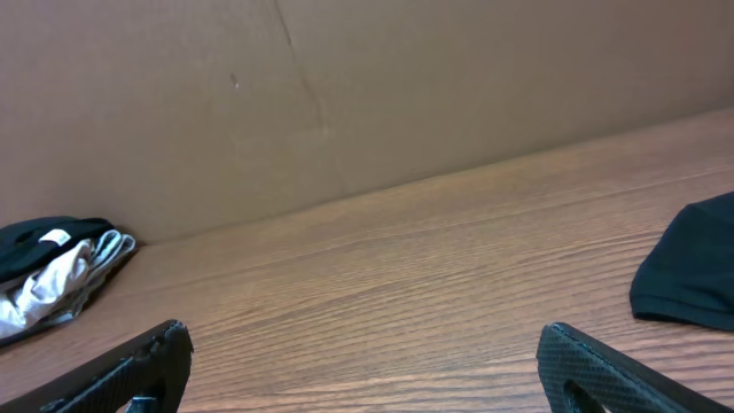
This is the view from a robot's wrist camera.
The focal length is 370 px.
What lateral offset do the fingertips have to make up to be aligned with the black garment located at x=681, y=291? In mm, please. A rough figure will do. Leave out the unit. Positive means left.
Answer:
-246
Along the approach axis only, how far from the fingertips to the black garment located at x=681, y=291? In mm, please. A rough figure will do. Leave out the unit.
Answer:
163
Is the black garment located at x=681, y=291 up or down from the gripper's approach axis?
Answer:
down
